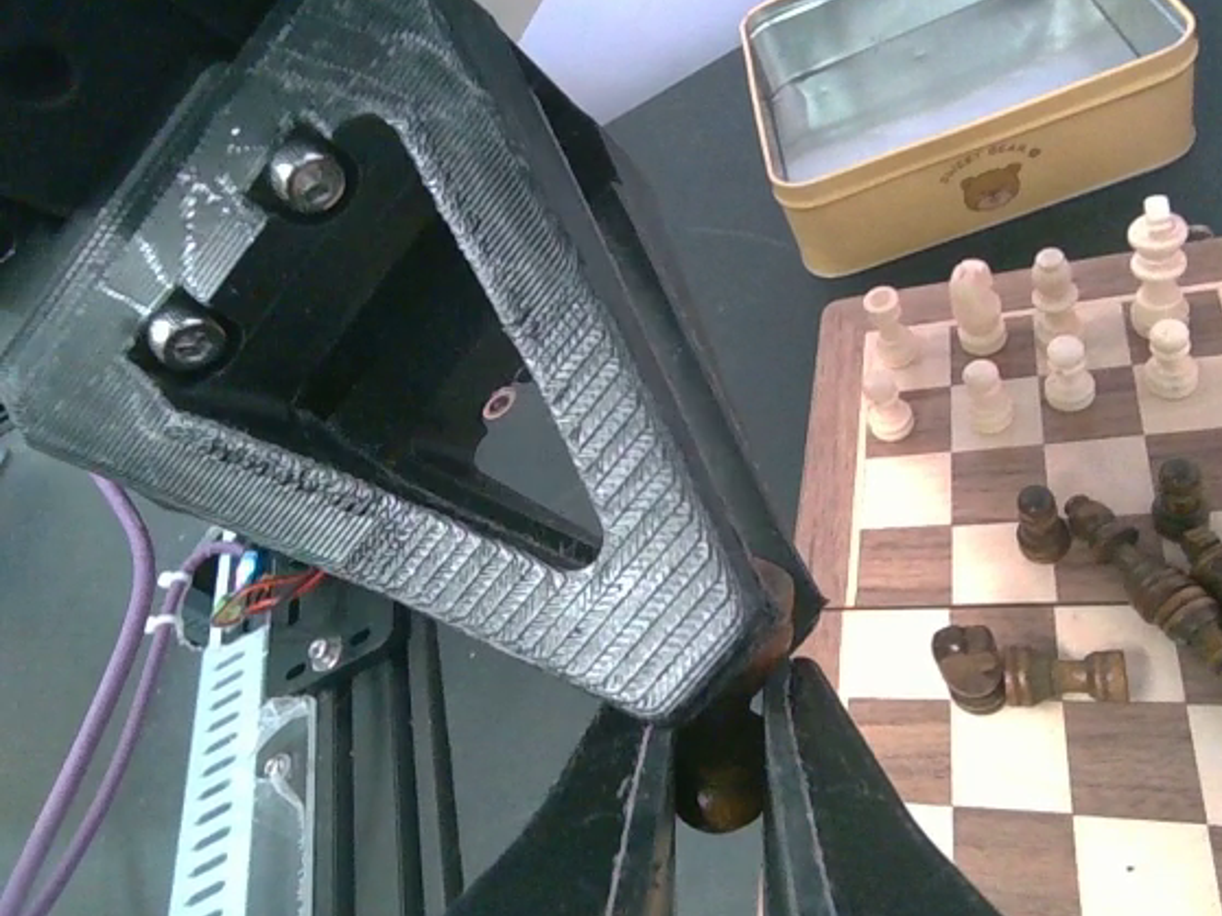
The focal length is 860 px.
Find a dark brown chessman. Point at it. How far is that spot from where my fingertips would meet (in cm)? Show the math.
Where the fingertips would meet: pixel (715, 709), depth ≈ 9.6 cm
Dark brown chessman: pixel (1168, 600), depth ≈ 22.8 cm
Ahead = object depth − fingertip depth = 22.8 − 9.6 = 13.2 cm
Right of the fingertips ≈ 12.6 cm
Down from the fingertips ≈ 1.7 cm
Straight-line distance = √(ahead² + right² + down²) = √(13.2² + 12.6² + 1.7²) = 18.3 cm
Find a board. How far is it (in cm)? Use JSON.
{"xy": [1192, 807], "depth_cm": 21.1}
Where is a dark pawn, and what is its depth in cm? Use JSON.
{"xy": [1041, 534], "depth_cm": 25.4}
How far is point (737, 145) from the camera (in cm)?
51.9
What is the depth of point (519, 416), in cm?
44.7
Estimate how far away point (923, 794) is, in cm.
23.8
